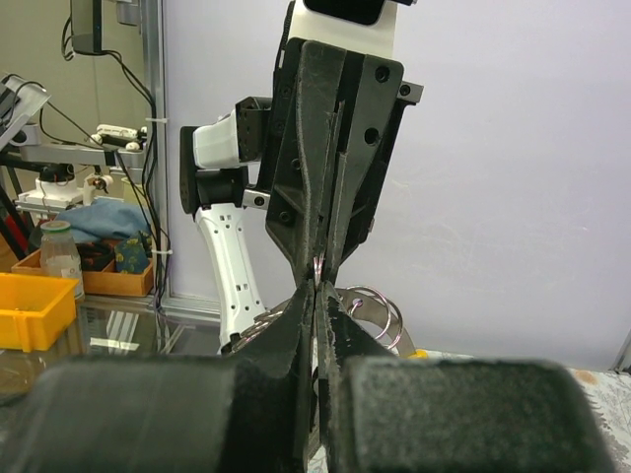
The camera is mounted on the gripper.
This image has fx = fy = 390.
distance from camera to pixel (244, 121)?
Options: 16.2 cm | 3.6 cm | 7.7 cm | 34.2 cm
34.2 cm

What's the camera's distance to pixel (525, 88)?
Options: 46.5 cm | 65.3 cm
65.3 cm

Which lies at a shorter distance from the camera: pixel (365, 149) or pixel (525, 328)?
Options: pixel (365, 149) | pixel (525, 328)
pixel (365, 149)

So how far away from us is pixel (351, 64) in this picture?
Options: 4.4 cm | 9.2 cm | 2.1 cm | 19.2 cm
19.2 cm

